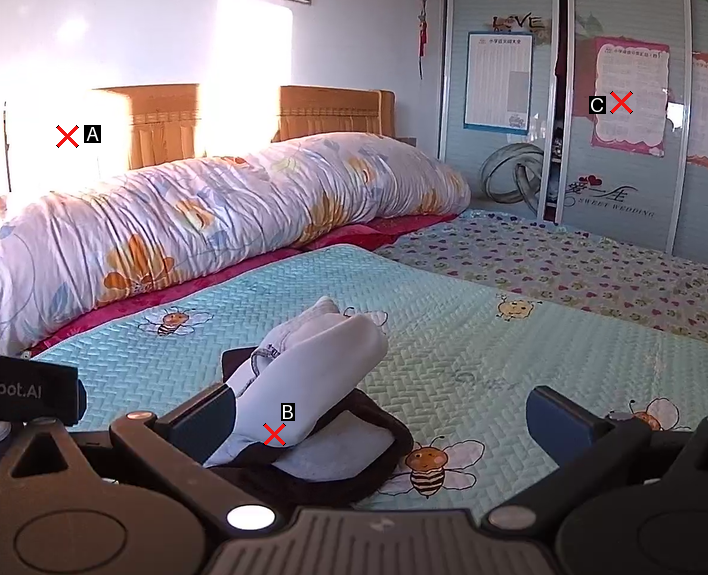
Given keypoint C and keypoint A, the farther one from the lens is keypoint C.
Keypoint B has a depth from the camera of 0.35 m.
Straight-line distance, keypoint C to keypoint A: 2.28 m.
